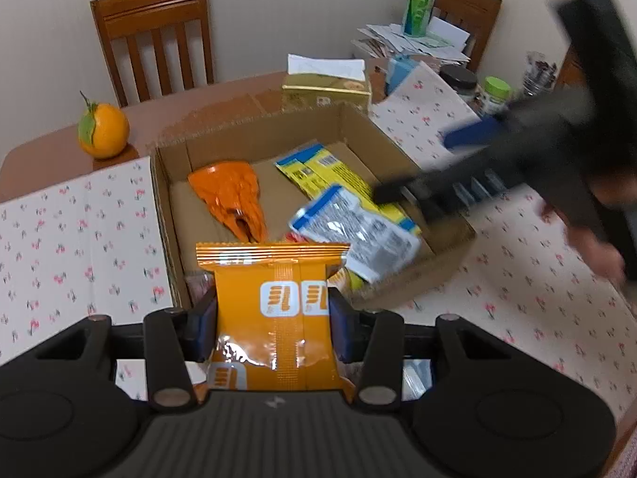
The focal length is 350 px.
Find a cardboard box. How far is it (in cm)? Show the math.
Pixel: (301, 90)
Opposite edges: (282, 94), (372, 93)
Span in pixels = √((372 - 282)² + (94 - 93)²) = 90 px
Real span ≈ 13.1 cm
Distance from the camera = focal length · real span / span in pixels = 350 · 13.1 / 90 = 50.9 cm
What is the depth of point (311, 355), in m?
0.119
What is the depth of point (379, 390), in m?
0.062
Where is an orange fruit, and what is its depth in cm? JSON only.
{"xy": [103, 125], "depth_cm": 43.8}
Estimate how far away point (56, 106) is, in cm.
107.3
